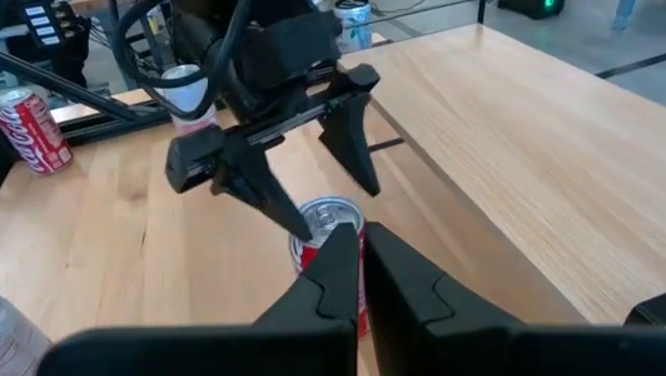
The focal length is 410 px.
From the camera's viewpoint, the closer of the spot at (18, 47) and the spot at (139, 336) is the spot at (139, 336).
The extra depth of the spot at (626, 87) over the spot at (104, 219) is 1618 millimetres.
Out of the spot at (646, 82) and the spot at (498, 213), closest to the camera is the spot at (498, 213).
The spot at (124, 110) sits 675 millimetres from the camera.
